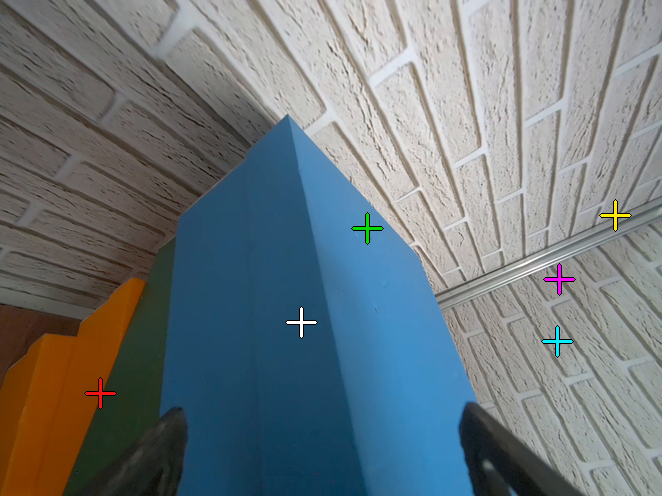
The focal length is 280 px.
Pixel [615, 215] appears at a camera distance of 24 inches.
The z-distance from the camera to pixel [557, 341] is 24 inches.
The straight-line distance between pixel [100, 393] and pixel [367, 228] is 11 inches.
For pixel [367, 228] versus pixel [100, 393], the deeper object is pixel [100, 393].
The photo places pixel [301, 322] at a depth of 5 inches.
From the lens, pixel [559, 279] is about 25 inches away.
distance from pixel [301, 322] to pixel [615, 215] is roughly 31 inches
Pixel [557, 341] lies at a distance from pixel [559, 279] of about 5 inches.
